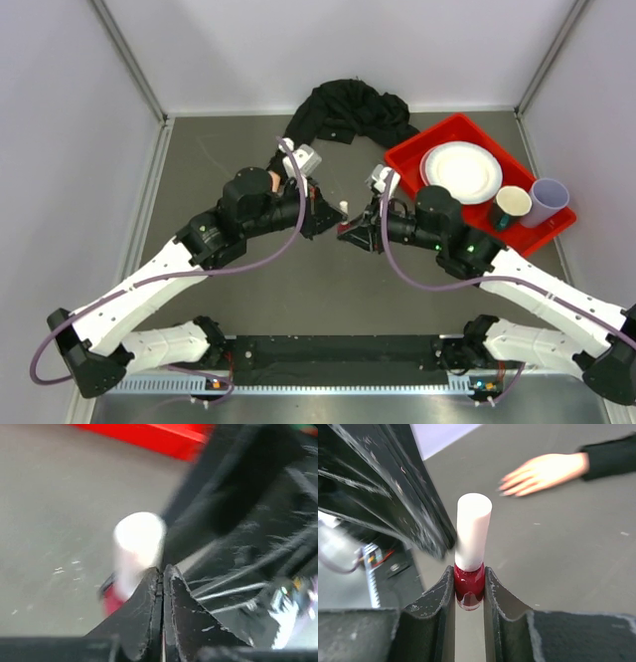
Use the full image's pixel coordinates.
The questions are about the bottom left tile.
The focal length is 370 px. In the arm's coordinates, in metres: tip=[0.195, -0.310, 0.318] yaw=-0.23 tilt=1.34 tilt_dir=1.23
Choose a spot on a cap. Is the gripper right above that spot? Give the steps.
Cap: pixel (138, 545)
Going straight down, the gripper lands at: (43, 653)
Offset right in the image ≈ -0.017 m (as if seen from straight overhead; perspective puts the point's pixel right of the landing spot)
Offset up in the image ≈ 0.003 m
Image right, in the arm's axes = (cos(yaw), sin(yaw)) = (cos(-0.23), sin(-0.23)) = (0.974, -0.228)
Image up, in the arm's axes = (-sin(yaw), cos(yaw)) = (0.228, 0.974)
Move = offset right * image right + offset up * image up = -0.017 * (0.974, -0.228) + 0.003 * (0.228, 0.974) = (-0.016, 0.007) m
New position = tip + move = (0.195, -0.310) + (-0.016, 0.007) = (0.179, -0.303) m
Length of the move = sqrt((-0.016)^2 + 0.007^2) = 0.017 m
Lined up (within 0.02 m)? 0.017 < 0.02, so yes
